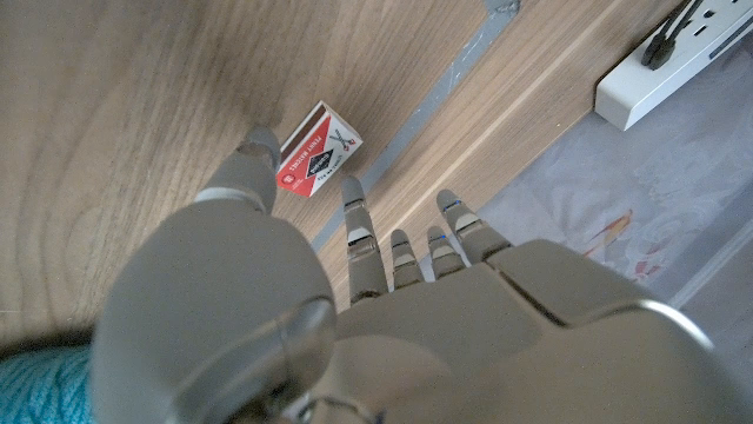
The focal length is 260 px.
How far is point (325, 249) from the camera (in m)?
0.280
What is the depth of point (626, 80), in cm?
27.5
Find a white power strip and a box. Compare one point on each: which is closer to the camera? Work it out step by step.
White power strip: pixel (637, 87), depth ≈ 27.0 cm
Box: pixel (322, 143), depth ≈ 15.5 cm
Comparison: 15.5 < 27.0
Closer: box
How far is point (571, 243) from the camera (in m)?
0.354
